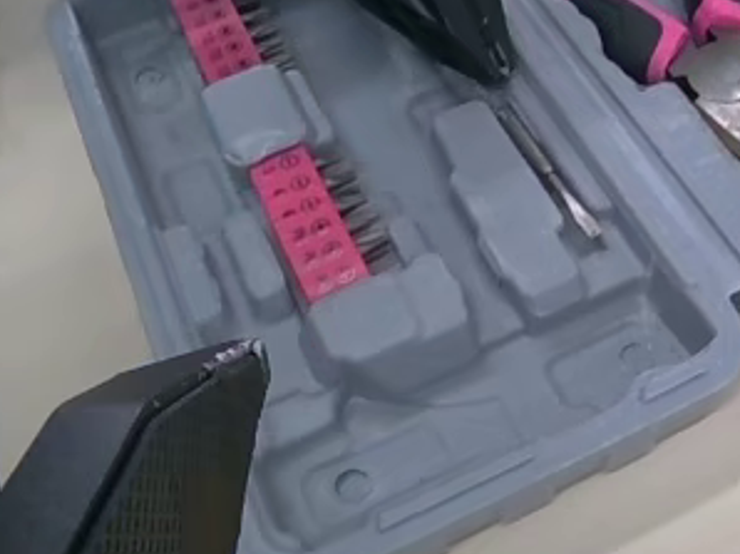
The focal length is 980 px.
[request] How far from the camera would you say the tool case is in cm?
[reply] 22.5
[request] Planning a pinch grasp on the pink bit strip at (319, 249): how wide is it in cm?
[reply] 1.6
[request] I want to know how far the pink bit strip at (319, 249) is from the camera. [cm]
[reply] 23.5
